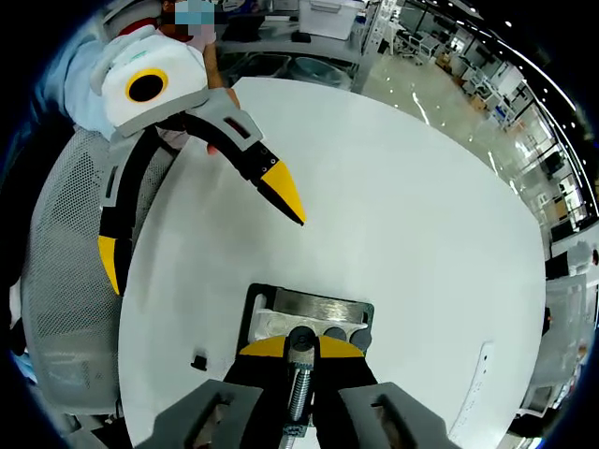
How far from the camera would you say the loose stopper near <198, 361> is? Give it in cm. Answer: ~15.6 cm.
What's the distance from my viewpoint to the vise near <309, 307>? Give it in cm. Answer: ~15.7 cm.
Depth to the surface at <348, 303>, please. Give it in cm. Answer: ~16.3 cm.
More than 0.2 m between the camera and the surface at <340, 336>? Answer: No.
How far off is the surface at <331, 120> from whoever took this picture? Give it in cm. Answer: ~28.3 cm.
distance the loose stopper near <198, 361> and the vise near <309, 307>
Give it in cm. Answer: ~13.5 cm.
